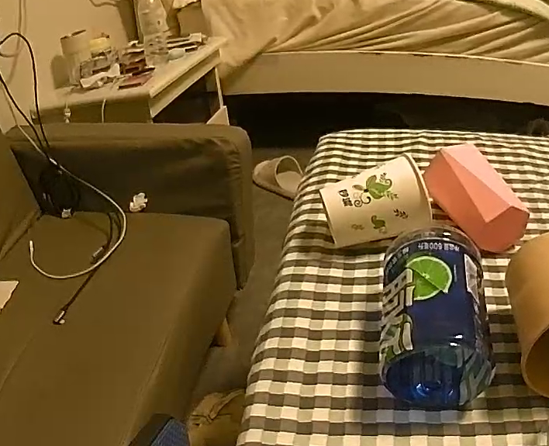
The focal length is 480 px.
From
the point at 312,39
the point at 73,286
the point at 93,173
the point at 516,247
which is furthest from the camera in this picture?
the point at 312,39

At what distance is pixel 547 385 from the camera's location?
0.248 metres

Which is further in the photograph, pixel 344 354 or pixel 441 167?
pixel 441 167

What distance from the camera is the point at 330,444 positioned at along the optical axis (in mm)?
256

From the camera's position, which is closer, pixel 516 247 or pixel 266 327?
pixel 266 327

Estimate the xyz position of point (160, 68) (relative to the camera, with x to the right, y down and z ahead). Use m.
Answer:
(-0.295, -0.385, 1.134)

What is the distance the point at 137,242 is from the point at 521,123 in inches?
53.63

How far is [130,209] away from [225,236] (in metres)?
0.204

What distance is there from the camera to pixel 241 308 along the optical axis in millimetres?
1071

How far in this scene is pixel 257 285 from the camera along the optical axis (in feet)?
3.718

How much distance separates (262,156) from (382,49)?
547 millimetres

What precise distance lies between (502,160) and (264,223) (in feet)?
2.898

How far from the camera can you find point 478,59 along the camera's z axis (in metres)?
1.271

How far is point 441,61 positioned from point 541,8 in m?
0.348

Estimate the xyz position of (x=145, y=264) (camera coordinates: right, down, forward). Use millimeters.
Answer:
(-213, 63, 761)

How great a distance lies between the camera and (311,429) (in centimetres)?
26.6

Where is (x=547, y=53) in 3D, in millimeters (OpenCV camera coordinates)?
(779, -538, 1198)

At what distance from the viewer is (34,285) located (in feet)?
2.490

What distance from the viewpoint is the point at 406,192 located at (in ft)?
1.188

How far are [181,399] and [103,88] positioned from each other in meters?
0.773

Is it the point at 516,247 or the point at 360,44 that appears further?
the point at 360,44

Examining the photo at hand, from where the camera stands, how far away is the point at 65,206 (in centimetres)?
93.8

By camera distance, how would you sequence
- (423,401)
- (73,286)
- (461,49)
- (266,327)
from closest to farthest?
(423,401) → (266,327) → (73,286) → (461,49)
